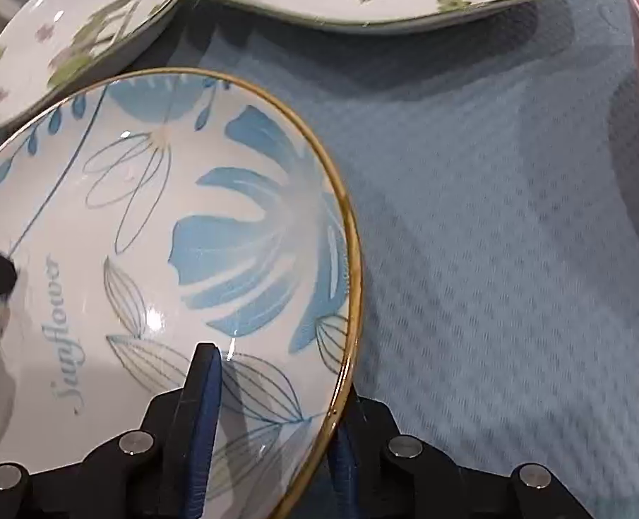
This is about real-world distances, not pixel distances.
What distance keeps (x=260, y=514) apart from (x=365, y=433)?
1.40 inches

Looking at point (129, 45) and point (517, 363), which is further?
point (129, 45)

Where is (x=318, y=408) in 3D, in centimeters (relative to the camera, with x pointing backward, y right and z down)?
(-10.4, 0.0, 3.7)

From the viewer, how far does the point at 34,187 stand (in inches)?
6.25

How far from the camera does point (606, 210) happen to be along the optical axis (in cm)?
11.9

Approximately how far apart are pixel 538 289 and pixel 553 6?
0.14 m

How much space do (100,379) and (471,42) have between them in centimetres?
18.9

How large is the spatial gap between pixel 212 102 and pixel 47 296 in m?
0.10

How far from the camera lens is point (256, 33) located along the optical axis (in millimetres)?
182

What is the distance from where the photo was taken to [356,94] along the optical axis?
0.16 meters

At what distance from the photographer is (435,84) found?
0.15 m

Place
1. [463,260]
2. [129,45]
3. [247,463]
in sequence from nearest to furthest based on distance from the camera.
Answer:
[247,463] < [463,260] < [129,45]

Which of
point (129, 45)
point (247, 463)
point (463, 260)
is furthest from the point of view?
point (129, 45)

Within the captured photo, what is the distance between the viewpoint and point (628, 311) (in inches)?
4.20

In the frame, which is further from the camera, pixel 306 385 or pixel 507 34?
pixel 507 34

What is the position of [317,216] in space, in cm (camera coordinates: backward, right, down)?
(-12.2, -0.1, -1.2)

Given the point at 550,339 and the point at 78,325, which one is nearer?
the point at 550,339

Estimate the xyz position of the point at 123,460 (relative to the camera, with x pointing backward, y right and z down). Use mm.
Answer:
(-70, -36, 39)

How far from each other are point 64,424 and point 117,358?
0.03m

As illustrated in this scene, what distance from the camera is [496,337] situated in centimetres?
11.5

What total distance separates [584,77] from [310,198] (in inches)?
4.86

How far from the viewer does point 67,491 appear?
6.5 cm

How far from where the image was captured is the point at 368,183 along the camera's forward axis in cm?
14.1
